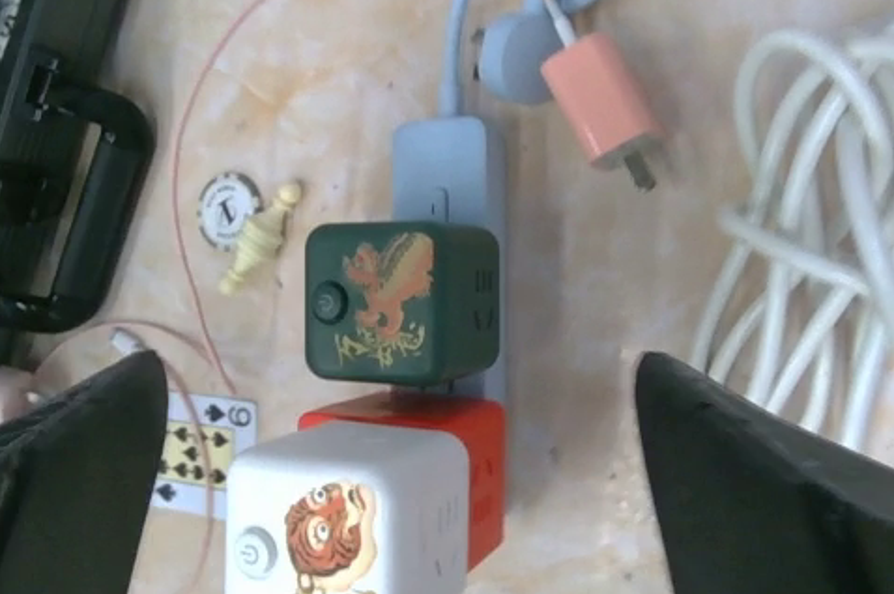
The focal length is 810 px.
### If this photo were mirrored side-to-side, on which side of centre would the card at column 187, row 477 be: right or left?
Right

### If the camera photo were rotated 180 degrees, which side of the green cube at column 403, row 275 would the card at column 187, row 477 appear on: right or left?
Right

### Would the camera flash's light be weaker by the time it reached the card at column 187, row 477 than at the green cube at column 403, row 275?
Yes

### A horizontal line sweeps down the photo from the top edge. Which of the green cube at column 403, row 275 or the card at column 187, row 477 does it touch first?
The green cube

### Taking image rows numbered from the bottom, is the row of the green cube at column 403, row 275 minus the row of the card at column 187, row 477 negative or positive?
Positive

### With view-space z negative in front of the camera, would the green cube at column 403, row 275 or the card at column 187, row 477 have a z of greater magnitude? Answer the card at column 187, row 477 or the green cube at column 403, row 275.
The card

